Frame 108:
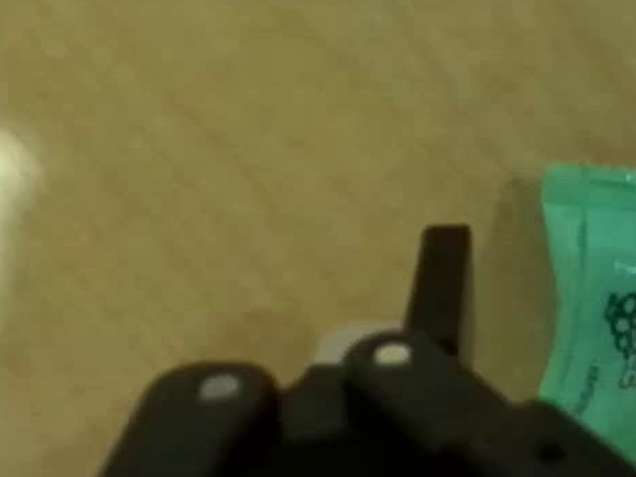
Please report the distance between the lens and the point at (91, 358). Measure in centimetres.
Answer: 20.8 cm
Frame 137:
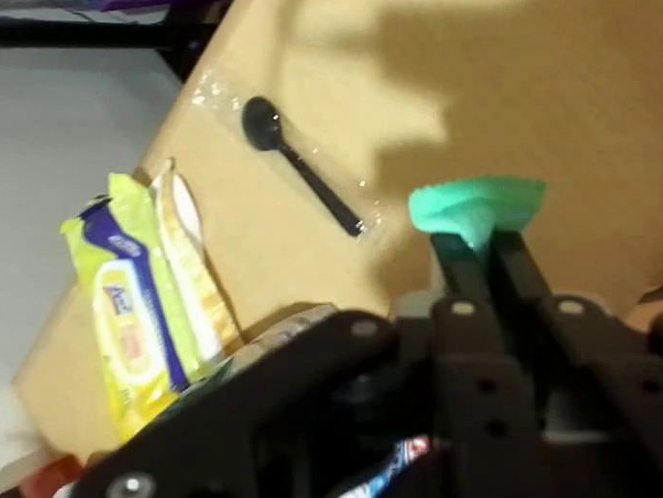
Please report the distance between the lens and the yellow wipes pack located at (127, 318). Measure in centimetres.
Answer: 65.0 cm
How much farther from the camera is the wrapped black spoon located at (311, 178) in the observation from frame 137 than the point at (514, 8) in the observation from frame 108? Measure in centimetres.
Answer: 35.1 cm
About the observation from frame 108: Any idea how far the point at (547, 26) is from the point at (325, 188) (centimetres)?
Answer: 5.2 cm
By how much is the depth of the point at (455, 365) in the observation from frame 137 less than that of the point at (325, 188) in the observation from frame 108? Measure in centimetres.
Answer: 9.1 cm
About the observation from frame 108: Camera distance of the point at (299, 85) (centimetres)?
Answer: 19.6 cm
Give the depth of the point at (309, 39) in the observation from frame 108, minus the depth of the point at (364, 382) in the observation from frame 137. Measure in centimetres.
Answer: 7.6 cm
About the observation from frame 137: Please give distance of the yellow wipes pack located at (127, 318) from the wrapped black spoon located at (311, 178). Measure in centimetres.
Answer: 23.4 cm
